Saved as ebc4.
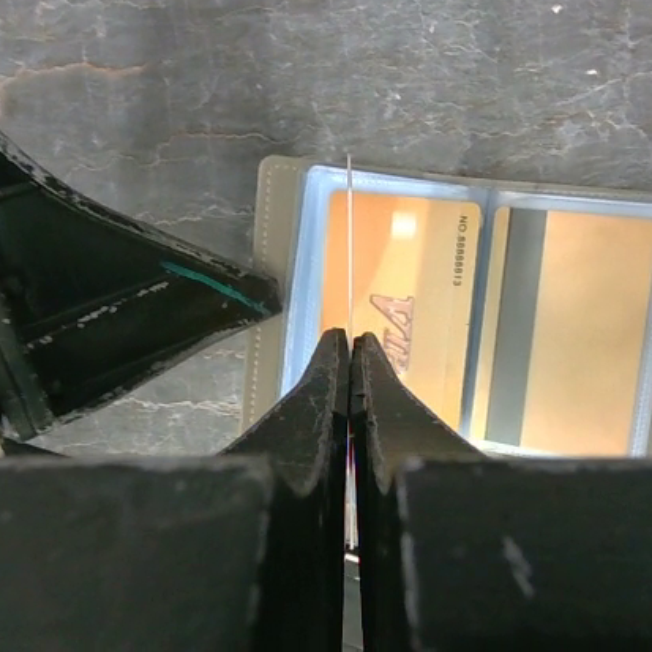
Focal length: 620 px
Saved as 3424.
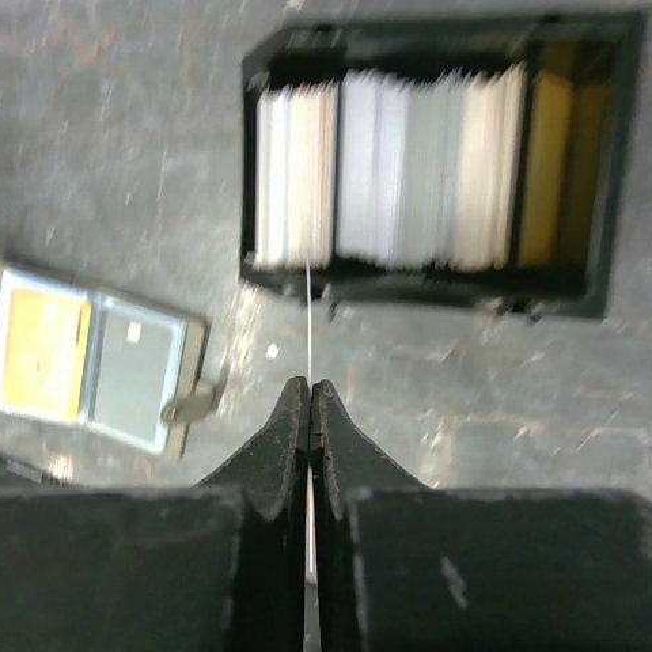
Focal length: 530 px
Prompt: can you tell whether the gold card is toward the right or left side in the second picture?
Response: left

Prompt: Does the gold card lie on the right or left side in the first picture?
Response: right

